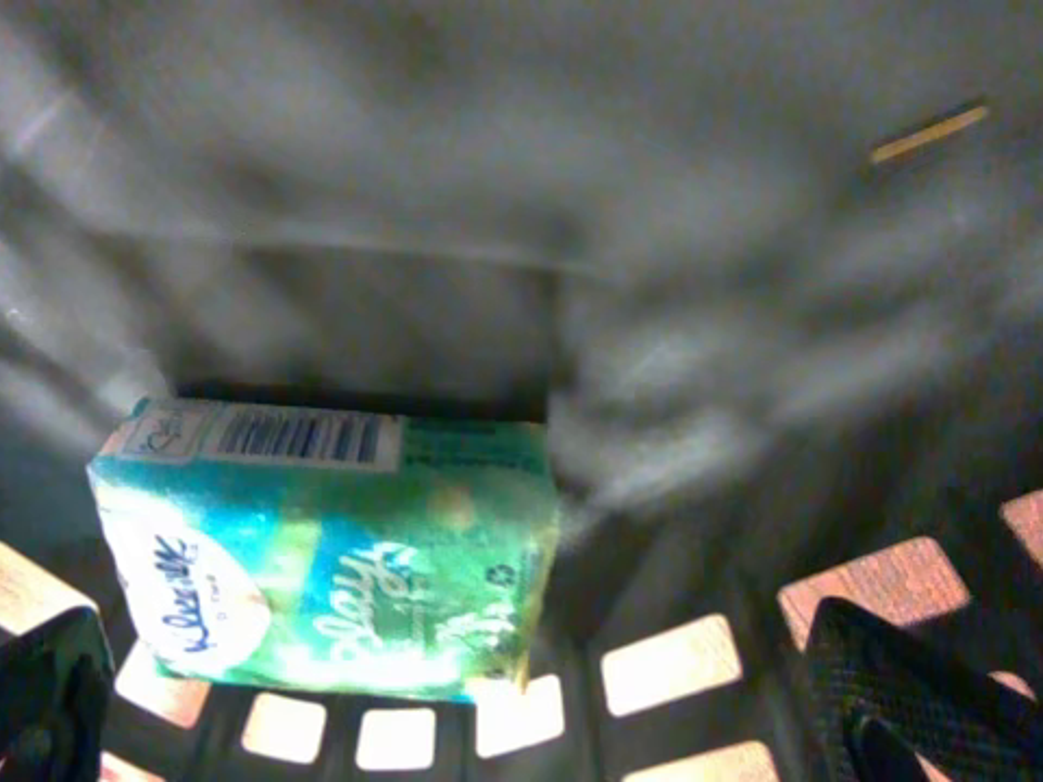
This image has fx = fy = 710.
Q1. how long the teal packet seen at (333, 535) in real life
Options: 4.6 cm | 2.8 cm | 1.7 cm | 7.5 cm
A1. 7.5 cm

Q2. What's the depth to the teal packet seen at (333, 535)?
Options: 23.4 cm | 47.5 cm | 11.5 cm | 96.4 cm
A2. 11.5 cm

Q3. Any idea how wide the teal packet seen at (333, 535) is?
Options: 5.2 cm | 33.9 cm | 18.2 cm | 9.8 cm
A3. 5.2 cm

